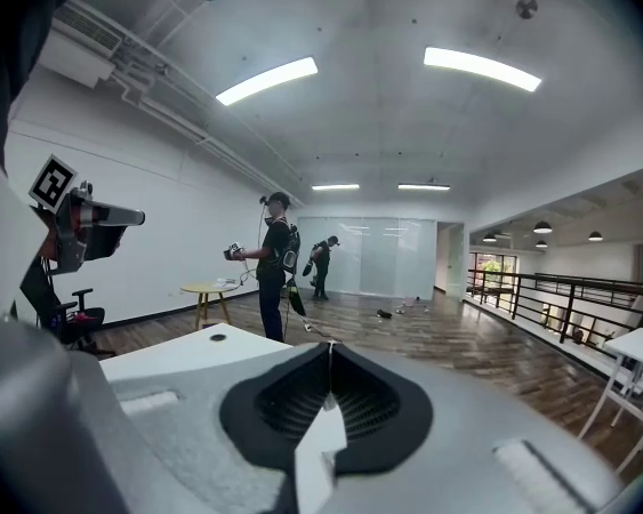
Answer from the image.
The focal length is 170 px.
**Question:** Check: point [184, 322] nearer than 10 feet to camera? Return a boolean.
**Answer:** True

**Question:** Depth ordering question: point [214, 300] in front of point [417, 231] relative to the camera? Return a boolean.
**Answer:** True

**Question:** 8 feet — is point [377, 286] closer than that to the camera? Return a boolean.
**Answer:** False

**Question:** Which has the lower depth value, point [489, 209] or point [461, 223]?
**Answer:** point [489, 209]

